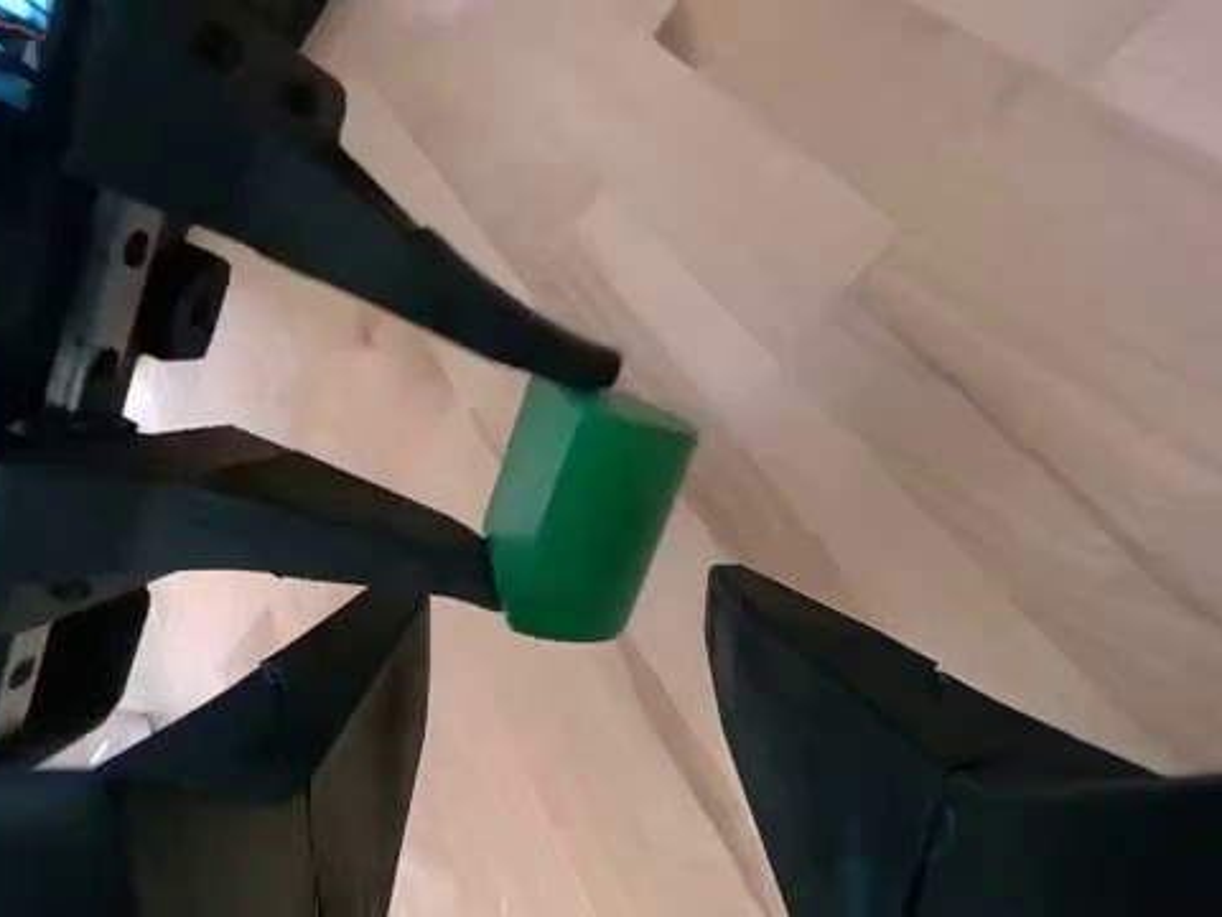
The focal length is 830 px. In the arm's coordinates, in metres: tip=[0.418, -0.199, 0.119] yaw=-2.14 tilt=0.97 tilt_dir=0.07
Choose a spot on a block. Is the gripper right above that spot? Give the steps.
Block: at (586, 510)
Going straight down, the gripper lands at: (610, 619)
Error right in the image: about 0.002 m
Error up in the image: about 0.013 m
Image right, in the arm's axes = (cos(yaw), sin(yaw)) = (cos(-2.14), sin(-2.14)) = (-0.539, -0.842)
Image up, in the arm's axes = (-sin(yaw), cos(yaw)) = (0.842, -0.539)
Move = error right * image right + error up * image up = 0.002 * (-0.539, -0.842) + 0.013 * (0.842, -0.539) = (0.010, -0.009) m
Target = tip + move = (0.418, -0.199) + (0.010, -0.009) = (0.428, -0.208) m
Distance to move = sqrt(0.010^2 + (-0.009)^2) = 0.013 m
Lined up (within 0.02 m)? 0.013 < 0.02, so yes
